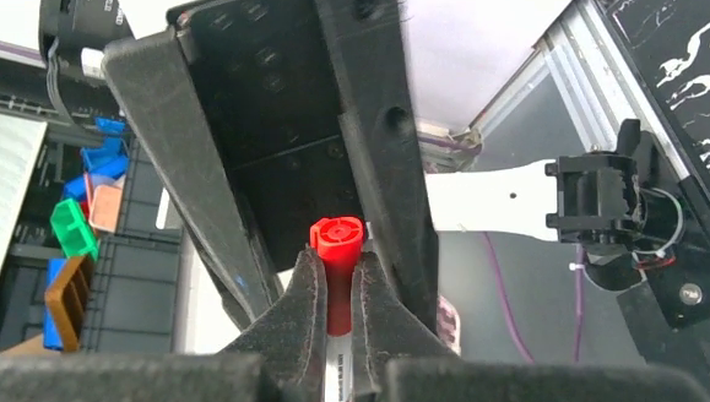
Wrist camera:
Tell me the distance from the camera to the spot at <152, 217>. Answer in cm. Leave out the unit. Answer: 236.6
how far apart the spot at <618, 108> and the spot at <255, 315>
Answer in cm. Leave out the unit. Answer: 57.7
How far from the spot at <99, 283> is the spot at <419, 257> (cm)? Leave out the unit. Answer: 223.4
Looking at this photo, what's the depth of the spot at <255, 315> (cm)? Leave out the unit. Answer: 14.5
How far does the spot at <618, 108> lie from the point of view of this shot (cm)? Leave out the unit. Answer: 60.1
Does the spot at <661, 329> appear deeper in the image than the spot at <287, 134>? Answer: Yes.
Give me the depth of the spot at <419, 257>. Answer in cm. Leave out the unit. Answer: 14.7
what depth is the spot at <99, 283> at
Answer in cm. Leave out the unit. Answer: 210.2
